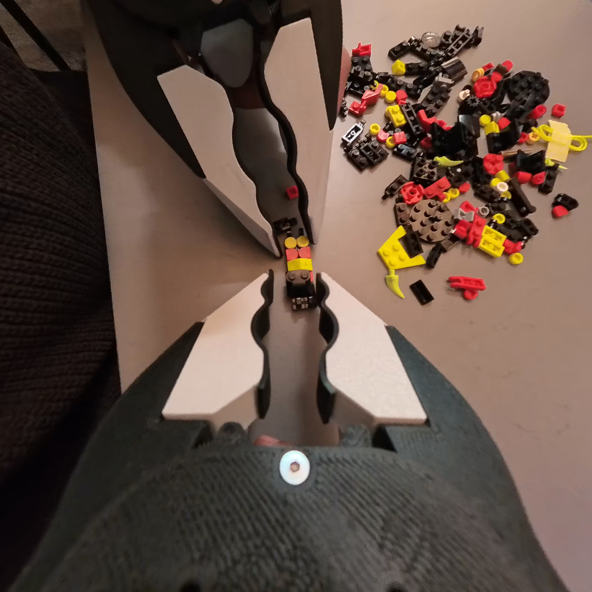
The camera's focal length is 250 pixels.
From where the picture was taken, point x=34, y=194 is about 0.122 metres away.
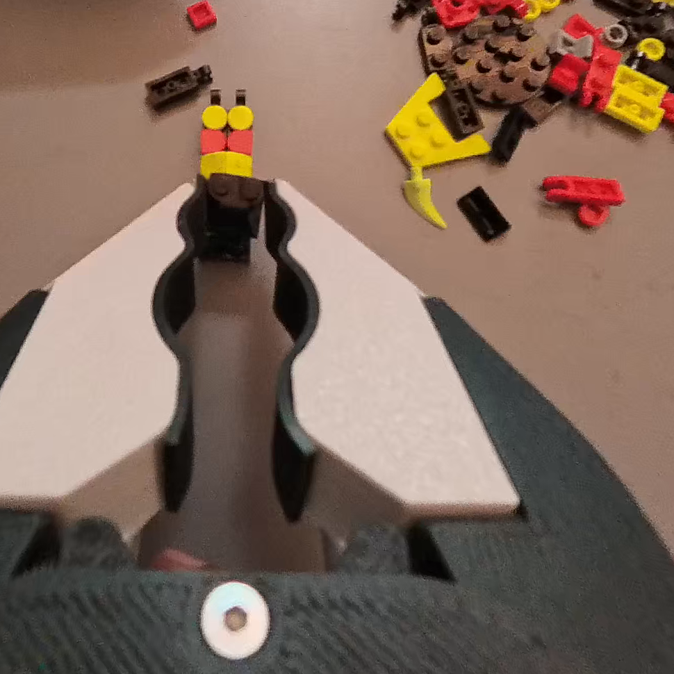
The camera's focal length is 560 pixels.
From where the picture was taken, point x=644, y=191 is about 0.193 metres away.
